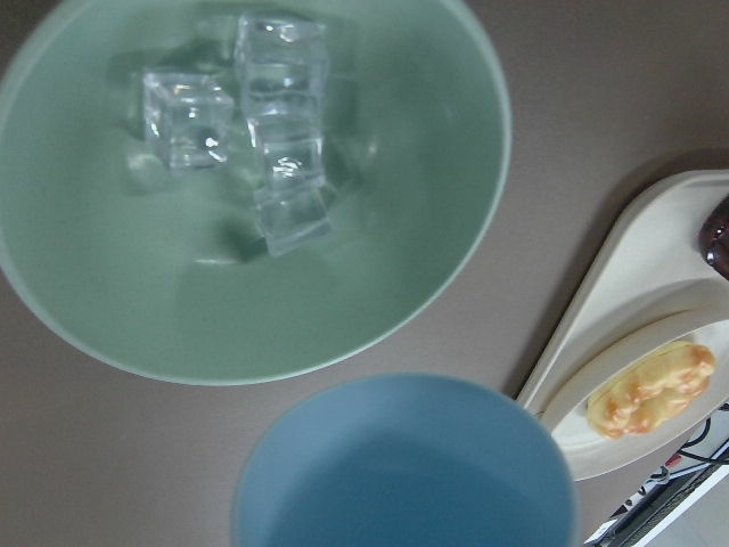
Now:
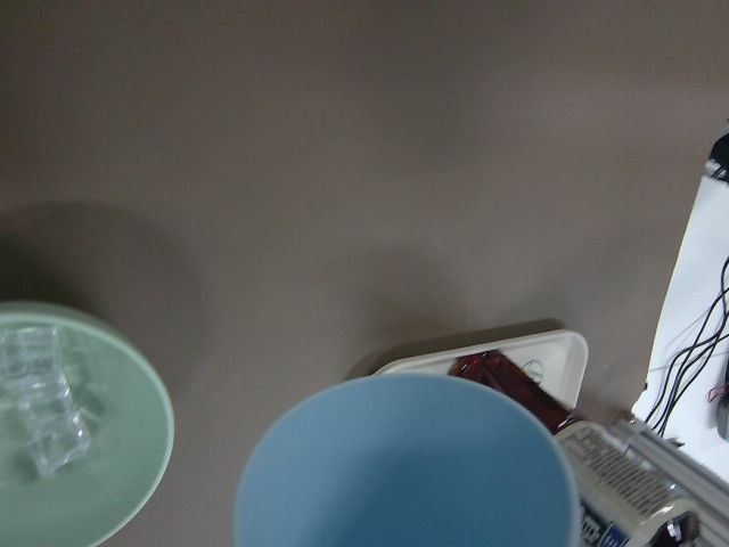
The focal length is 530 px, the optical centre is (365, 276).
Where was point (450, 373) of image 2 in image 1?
[689, 239]
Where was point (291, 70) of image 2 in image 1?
out of view
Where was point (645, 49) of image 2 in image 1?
out of view
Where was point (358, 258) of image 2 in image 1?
[674, 56]
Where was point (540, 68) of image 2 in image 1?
out of view
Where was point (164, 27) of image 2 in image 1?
out of view
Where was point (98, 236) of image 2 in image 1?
out of view
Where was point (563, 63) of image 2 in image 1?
out of view
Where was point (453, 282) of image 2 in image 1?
out of view
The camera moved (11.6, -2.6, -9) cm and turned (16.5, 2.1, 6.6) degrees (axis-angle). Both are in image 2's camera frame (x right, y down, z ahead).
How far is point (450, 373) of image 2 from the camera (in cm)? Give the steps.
Match in image 1: (689, 239)
Lens distortion: small
Corrected for the turn = (689, 239) rotated by (-16.5, -2.1, -6.6) degrees = (669, 356)
Parallax in x = 669 − 450 = 219 px
Pixels from centre = 669 − 365 = 304 px
Depth = (focal length × move right − pixels from centre × move ahead) / parallax = (530 × 11.6 − 304 × (-9)) / 219 = (6148 − (-2736)) / 219 = 8884 / 219 = 40.6 cm
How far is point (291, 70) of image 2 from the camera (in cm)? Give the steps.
Match in image 1: out of view, so can't triangulate
Depth ≈ 26.9 cm
